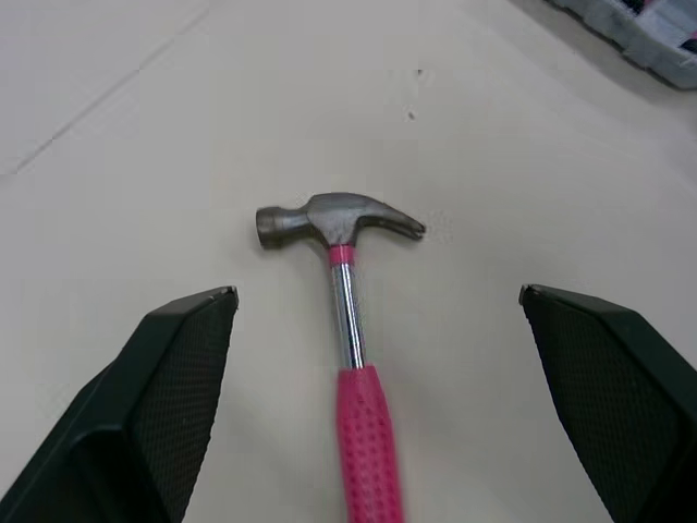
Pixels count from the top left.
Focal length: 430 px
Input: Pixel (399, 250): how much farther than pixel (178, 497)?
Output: roughly 129 mm
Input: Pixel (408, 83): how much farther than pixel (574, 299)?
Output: roughly 136 mm
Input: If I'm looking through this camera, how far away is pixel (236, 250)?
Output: roughly 206 mm
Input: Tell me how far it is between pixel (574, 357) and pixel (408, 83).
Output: roughly 179 mm
